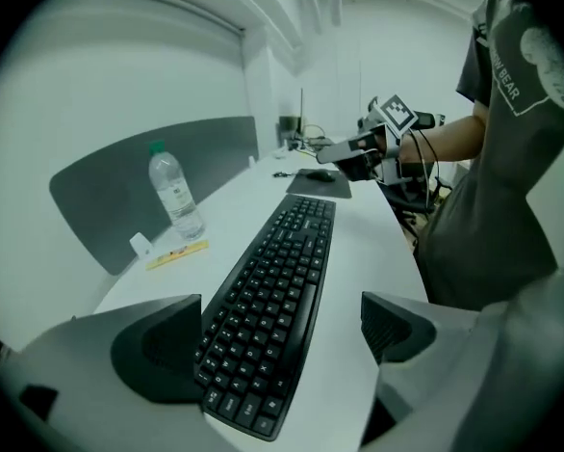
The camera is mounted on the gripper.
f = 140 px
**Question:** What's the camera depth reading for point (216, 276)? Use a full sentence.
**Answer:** Along the camera's viewing axis, point (216, 276) is 23.6 centimeters out.

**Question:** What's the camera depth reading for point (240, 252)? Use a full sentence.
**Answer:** Along the camera's viewing axis, point (240, 252) is 27.6 centimeters out.

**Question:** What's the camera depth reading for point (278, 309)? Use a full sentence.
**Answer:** Along the camera's viewing axis, point (278, 309) is 17.1 centimeters out.

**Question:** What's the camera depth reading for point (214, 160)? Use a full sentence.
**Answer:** Along the camera's viewing axis, point (214, 160) is 45.9 centimeters out.

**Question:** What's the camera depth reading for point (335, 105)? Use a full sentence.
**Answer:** Along the camera's viewing axis, point (335, 105) is 140.7 centimeters out.

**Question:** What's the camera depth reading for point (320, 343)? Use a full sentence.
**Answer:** Along the camera's viewing axis, point (320, 343) is 14.5 centimeters out.

